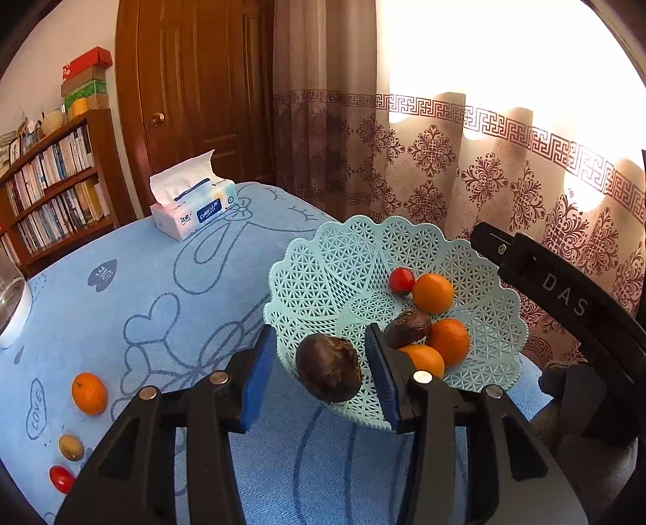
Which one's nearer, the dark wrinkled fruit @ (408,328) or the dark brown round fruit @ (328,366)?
The dark brown round fruit
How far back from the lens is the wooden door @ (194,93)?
87.3 centimeters
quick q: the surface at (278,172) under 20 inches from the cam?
No
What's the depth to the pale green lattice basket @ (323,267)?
24.2 centimeters
